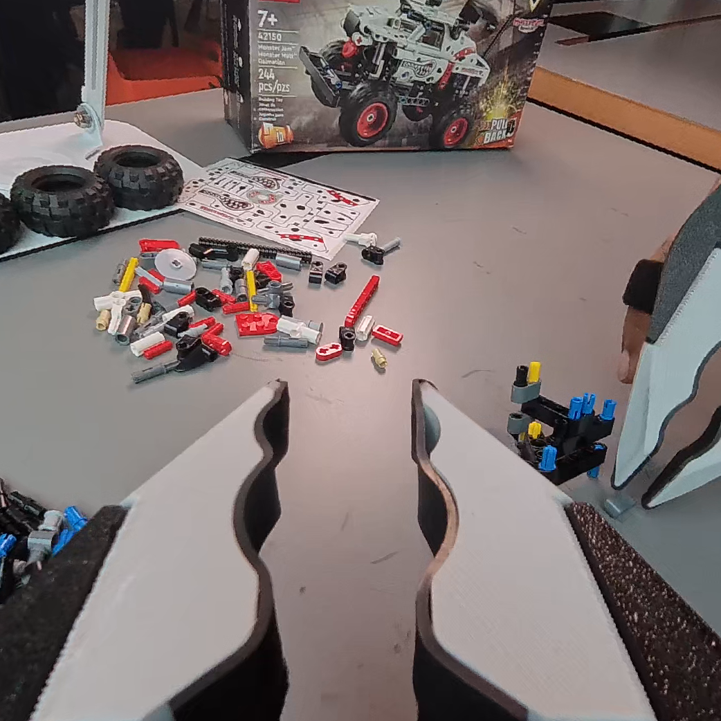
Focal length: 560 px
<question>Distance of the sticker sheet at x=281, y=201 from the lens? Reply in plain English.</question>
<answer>Looks like 44.3 centimeters.</answer>
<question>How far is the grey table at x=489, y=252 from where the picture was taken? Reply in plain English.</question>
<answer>It's roughly 42.4 centimeters from the lens.</answer>
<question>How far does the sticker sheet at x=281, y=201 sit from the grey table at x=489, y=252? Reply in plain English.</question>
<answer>Close to 15.9 centimeters.</answer>
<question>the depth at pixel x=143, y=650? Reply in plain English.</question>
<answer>6.5 centimeters or so.</answer>
